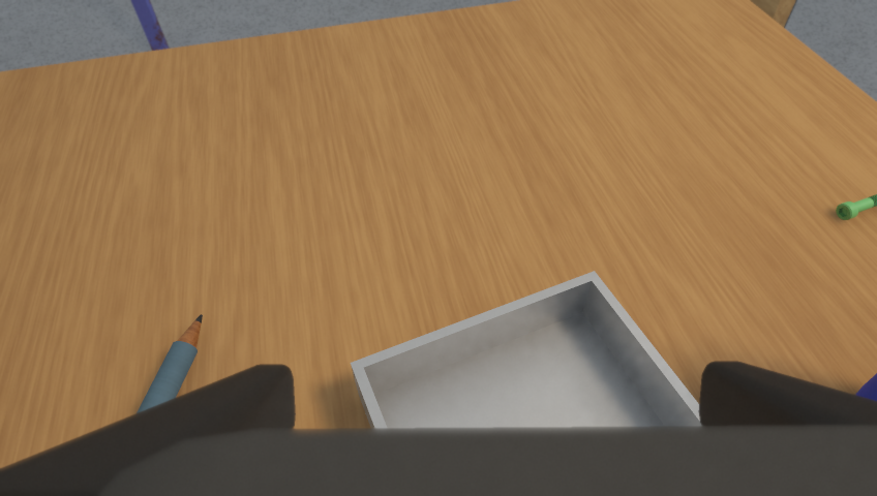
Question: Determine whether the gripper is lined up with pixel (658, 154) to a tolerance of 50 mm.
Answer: Nope.

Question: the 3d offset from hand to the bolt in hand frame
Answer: To bring the fingertips to the bolt, the gripper must move 209 mm to the right, 8 mm up and 209 mm forward.

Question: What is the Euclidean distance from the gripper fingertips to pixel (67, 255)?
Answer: The gap between the jaw tips and pixel (67, 255) is about 291 mm.

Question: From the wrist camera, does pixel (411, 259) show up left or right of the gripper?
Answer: To reach pixel (411, 259), the hand has to go left.

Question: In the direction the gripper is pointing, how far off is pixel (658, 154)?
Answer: Depth-wise, along the approach, pixel (658, 154) lies in front of the fingers by 260 mm.

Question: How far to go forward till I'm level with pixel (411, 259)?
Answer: The approach depth from the fingertips to pixel (411, 259) is about 198 mm.

